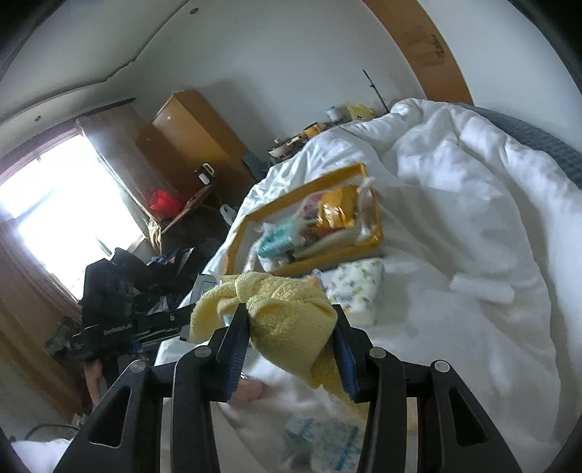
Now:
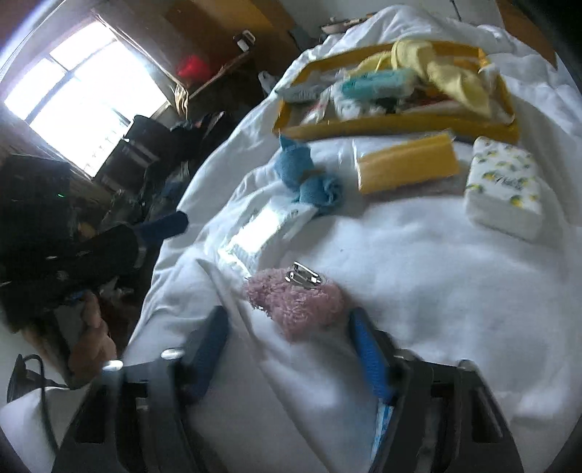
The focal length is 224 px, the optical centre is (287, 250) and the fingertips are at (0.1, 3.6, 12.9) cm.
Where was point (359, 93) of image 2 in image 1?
[269, 253]
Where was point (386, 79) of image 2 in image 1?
[281, 239]
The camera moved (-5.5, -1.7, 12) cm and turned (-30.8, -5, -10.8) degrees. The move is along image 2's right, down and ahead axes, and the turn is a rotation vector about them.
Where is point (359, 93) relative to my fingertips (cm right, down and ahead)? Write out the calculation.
Match in image 1: (269, 253)
Lens distortion: too large to triangulate
Estimated depth ≈ 17.4 cm
Right of the camera ≈ 7.2 cm
Down from the camera ≈ -15.7 cm
Offset = (right, down, depth) - fingertips = (7.2, -15.7, 17.4) - (0.1, 3.6, 12.9) = (7.1, -19.3, 4.5) cm
Between the fingers? no
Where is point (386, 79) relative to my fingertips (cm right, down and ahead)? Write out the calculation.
Match in image 1: (281, 239)
Lens distortion: too large to triangulate
Estimated depth ≈ 15.1 cm
Right of the camera ≈ 9.5 cm
Down from the camera ≈ -16.4 cm
Offset = (right, down, depth) - fingertips = (9.5, -16.4, 15.1) - (0.1, 3.6, 12.9) = (9.4, -20.0, 2.2) cm
Between the fingers? no
